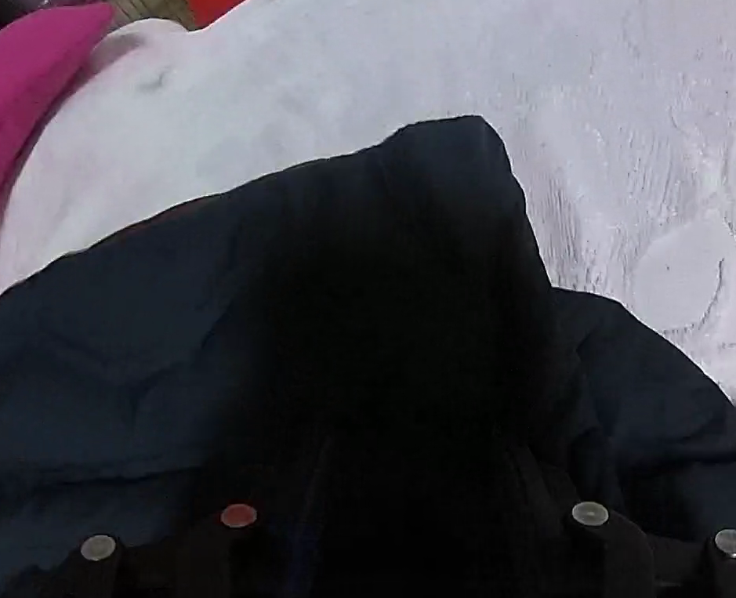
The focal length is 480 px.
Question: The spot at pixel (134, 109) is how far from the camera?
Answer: Approximately 0.413 m.

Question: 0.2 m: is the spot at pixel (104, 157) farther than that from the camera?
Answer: Yes.

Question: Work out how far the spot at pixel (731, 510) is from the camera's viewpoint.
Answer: Approximately 0.085 m.

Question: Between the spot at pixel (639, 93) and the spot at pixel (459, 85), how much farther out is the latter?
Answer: Approximately 0.047 m.

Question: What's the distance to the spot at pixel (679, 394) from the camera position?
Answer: Approximately 0.111 m.

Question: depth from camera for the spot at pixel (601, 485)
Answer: Approximately 0.101 m.

